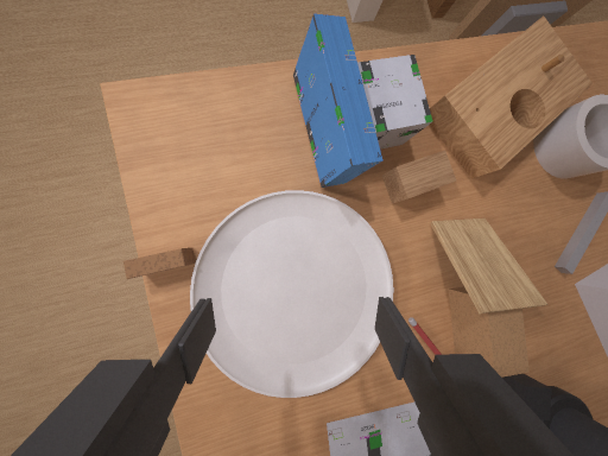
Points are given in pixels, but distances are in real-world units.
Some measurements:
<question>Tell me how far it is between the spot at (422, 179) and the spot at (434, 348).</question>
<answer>21.8 centimetres</answer>
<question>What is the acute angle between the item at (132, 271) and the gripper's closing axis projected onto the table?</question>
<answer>13°</answer>
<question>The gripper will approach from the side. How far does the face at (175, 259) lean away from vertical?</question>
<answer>90°</answer>
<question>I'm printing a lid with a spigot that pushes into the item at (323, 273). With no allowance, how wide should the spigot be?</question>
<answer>23.3 centimetres</answer>
